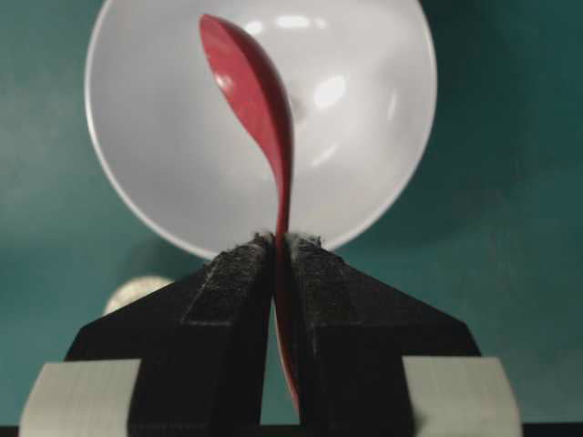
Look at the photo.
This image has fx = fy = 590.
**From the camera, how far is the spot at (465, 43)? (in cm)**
Approximately 30.6 centimetres

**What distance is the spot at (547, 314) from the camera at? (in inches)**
Approximately 12.4 inches

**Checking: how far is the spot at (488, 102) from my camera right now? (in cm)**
Approximately 30.8 centimetres

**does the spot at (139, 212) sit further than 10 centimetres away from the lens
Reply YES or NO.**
YES

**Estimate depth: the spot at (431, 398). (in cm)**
Approximately 7.4 centimetres

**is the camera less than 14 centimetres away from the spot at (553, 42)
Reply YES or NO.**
NO

